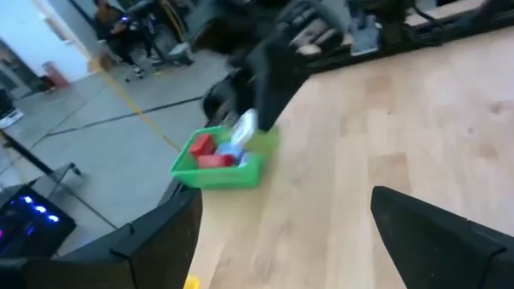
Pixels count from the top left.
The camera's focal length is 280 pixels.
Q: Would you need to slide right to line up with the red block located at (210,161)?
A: no
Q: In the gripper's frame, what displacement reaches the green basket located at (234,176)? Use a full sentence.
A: The gripper should go 2.0 in to the left, 5.1 in down and 11.2 in forward.
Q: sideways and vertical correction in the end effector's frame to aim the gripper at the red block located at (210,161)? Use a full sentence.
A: Move the gripper 3.7 in to the left and 4.8 in down.
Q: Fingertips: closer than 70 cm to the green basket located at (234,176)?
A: yes
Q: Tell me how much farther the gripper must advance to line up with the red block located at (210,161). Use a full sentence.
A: Only counting the approach direction, the red block located at (210,161) is forward of the fingertip plane by 12.8 in.
